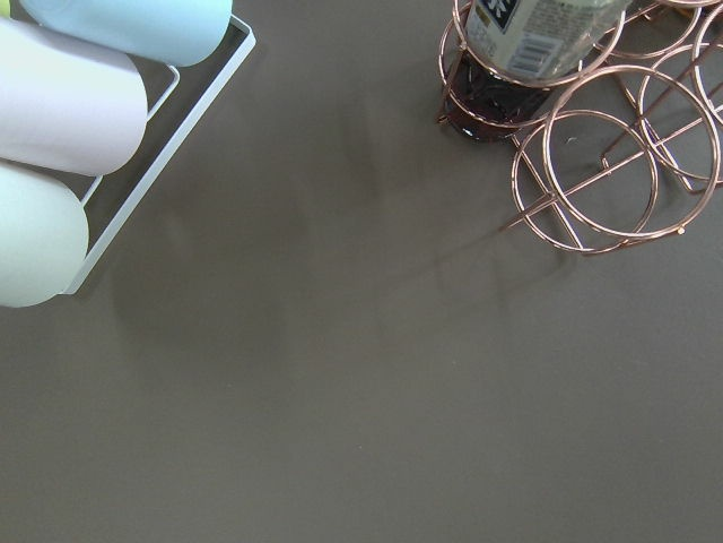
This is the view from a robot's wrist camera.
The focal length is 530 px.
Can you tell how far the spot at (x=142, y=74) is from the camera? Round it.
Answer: Its depth is about 38 cm.
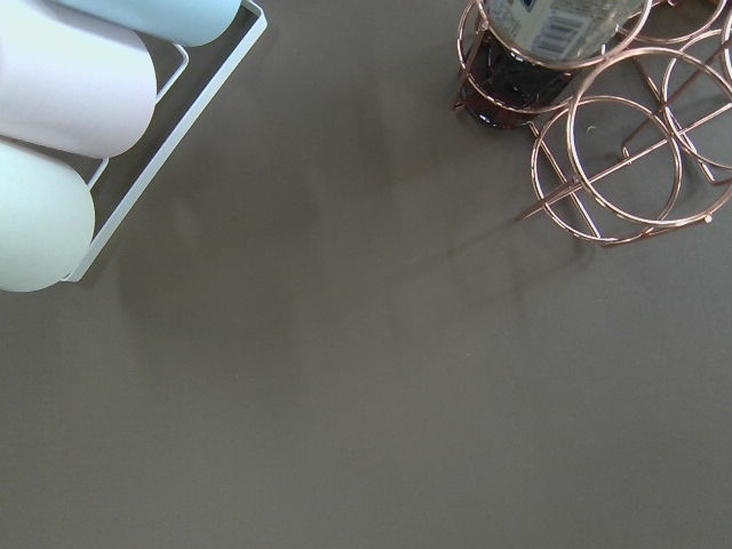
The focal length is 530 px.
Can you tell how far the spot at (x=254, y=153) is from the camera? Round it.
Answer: Its depth is about 37 cm.
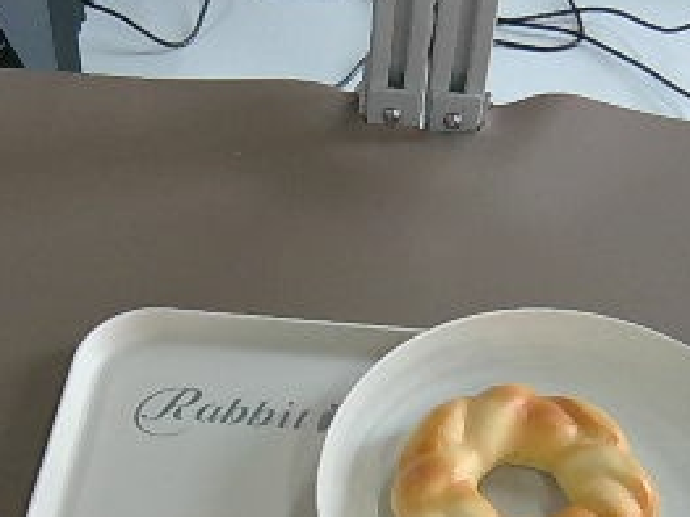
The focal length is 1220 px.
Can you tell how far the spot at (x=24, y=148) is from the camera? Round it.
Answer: Its depth is about 64 cm.
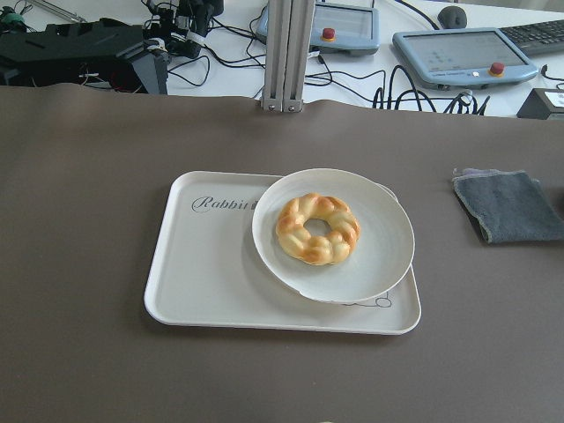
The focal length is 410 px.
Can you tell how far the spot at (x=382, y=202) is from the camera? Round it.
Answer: Its depth is about 54 cm.
